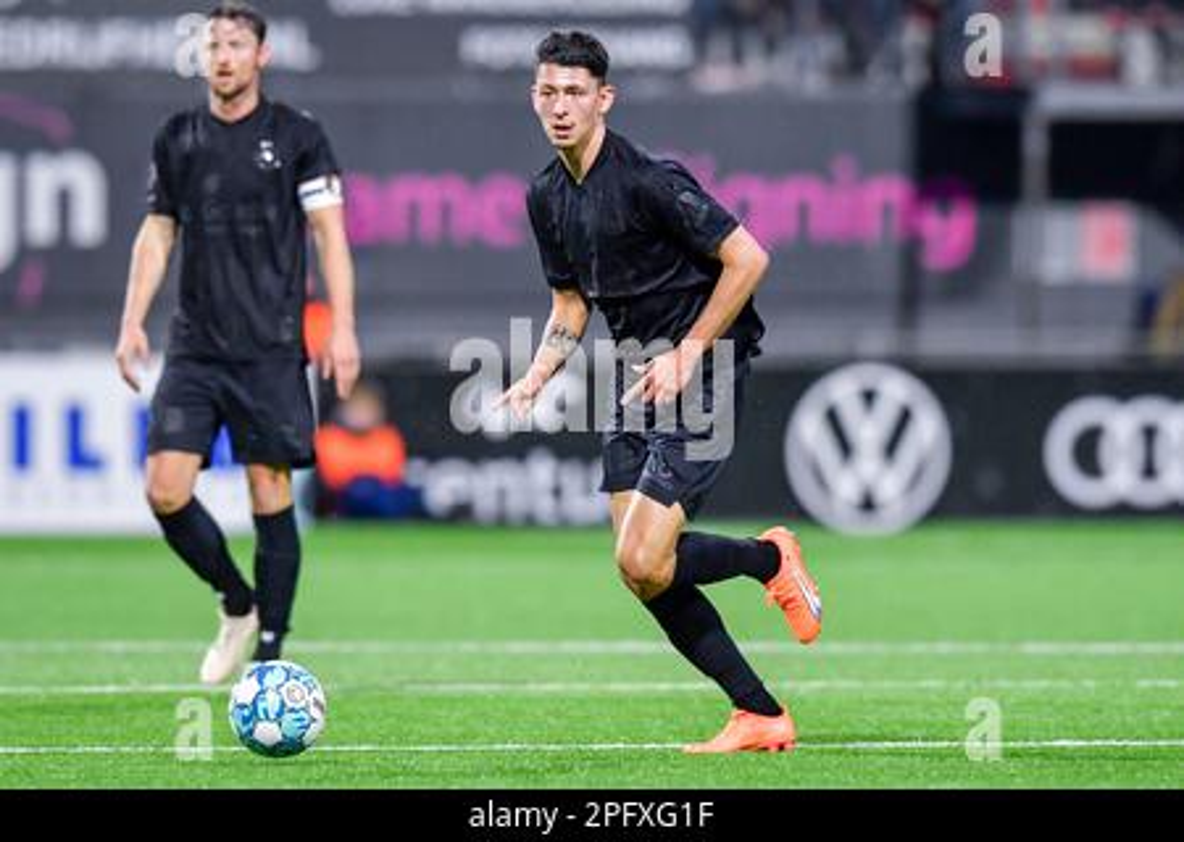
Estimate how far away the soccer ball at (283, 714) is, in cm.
1684.4
